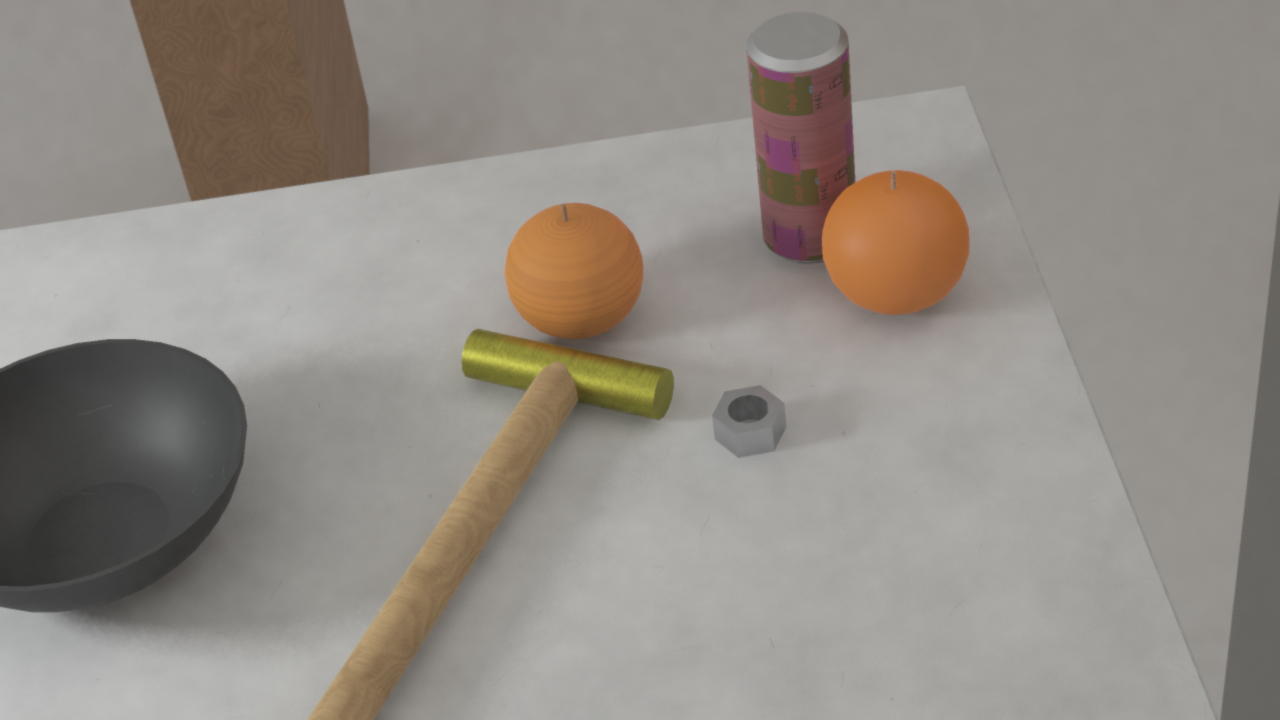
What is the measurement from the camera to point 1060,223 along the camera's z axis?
8.569 ft

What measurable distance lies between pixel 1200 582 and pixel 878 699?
1.295m

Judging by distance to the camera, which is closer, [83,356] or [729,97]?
[83,356]

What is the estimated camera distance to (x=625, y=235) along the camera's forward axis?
44.53 inches

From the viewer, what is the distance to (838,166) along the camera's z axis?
3.754 feet

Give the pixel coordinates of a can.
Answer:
(800, 128)

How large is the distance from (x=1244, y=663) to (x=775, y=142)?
73.5cm

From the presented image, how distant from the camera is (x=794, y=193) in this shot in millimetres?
1150

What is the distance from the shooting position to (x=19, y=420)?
43.63 inches

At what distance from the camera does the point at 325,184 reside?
1.290m

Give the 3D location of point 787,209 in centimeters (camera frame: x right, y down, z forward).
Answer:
(8.0, -8.1, 115.9)

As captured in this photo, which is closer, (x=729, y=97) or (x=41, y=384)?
(x=41, y=384)

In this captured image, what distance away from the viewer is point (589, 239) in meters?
1.117

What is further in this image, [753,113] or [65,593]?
[753,113]

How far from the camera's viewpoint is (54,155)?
295.5 cm

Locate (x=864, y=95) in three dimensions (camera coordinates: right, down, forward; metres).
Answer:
(0.299, -0.352, 2.857)

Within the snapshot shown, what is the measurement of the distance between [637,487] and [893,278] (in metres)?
0.172

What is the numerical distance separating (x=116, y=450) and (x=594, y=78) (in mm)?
1902

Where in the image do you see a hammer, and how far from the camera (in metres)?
[486, 496], 1.041 metres
